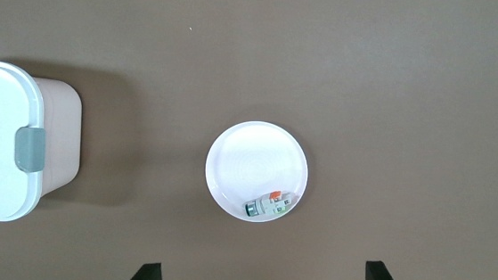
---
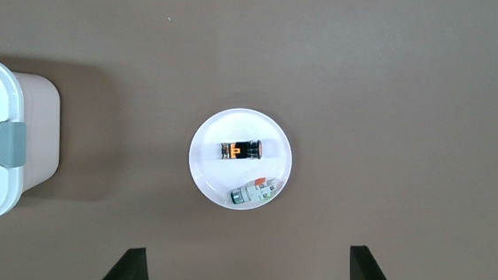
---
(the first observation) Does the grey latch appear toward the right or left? left
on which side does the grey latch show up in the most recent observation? left
